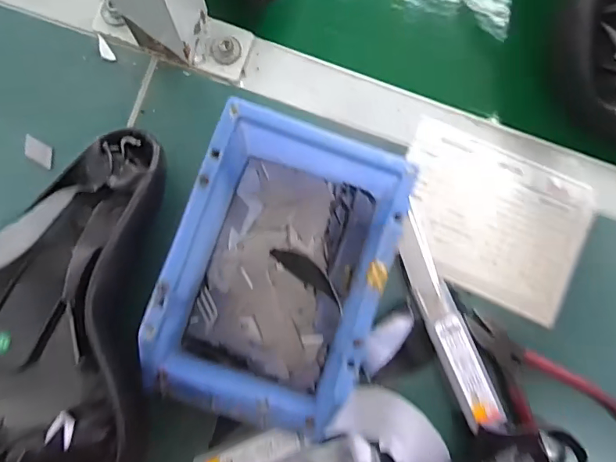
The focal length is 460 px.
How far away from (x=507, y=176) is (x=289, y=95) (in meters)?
0.17

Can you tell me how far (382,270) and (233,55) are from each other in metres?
0.20

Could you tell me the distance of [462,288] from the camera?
1.084 feet

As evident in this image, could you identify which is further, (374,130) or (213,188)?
(374,130)

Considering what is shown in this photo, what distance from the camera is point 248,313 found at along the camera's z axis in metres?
0.31

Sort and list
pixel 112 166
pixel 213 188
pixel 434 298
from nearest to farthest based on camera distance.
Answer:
pixel 213 188, pixel 112 166, pixel 434 298

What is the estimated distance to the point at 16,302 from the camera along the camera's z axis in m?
0.27

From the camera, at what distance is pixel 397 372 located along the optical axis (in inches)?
12.68

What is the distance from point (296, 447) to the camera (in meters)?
0.30

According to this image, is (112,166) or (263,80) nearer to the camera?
(112,166)

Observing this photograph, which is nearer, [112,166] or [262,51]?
[112,166]

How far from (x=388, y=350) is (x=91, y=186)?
0.21 m

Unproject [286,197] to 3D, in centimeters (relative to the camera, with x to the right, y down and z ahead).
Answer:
(-1.5, -2.3, 32.5)

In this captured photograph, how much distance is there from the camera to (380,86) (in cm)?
34.9

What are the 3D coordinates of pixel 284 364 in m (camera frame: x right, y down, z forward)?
(-0.015, 0.091, 0.310)

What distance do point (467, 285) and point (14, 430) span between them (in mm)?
301

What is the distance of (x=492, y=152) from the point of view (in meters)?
0.34

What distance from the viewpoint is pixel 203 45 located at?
1.128 feet

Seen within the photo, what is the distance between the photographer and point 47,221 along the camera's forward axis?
0.28 metres

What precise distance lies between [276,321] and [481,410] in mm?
155

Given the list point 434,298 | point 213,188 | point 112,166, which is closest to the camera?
point 213,188

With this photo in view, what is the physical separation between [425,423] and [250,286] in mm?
156

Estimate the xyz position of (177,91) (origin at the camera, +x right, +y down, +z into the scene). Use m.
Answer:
(-0.093, -0.100, 0.339)
